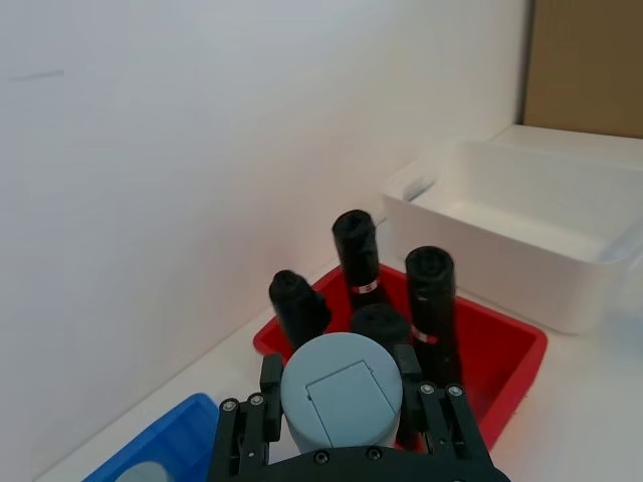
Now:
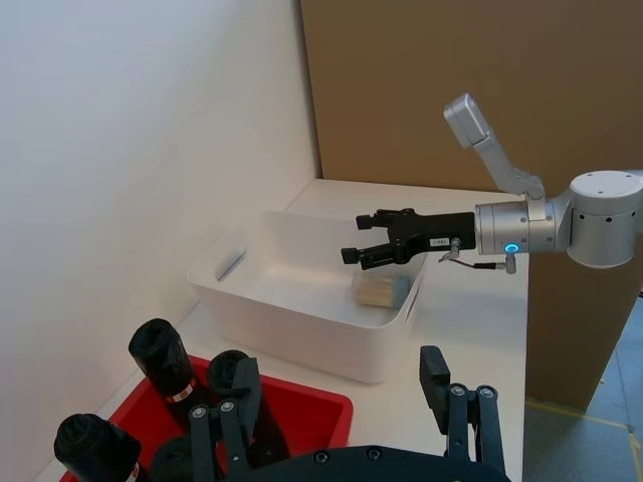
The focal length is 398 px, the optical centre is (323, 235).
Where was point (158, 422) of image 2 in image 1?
[336, 314]
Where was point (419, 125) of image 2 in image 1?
out of view
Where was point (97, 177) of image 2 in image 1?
[317, 79]
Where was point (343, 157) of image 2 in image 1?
[554, 100]
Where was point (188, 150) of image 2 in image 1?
[395, 67]
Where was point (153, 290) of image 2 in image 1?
[343, 201]
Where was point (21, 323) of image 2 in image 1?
[244, 198]
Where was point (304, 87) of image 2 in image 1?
[522, 16]
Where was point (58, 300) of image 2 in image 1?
[272, 187]
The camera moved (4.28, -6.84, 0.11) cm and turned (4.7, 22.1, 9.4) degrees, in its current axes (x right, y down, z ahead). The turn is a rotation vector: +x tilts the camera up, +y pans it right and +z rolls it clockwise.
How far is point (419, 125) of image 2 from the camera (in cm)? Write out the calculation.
Same point in image 1: out of view, so can't triangulate
Depth ~ 85.9 cm
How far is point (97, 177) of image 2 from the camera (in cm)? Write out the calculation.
Same point in image 1: (317, 79)
Lens distortion: small
Corrected for the turn = (317, 79) rotated by (-4.7, -22.1, -9.4) degrees = (132, 119)
Parallax in y = 119 - 177 = -58 px
Pixels from centre = 119 - 235 = -116 px
Depth = (focal length * move down - pixels from centre * move ahead) / parallax = (398 * (-6.84) - (-116) * 0.11) / (-58) = (-2722.32 - (-12.76)) / (-58) = -2709.56 / (-58) = 46.7 cm
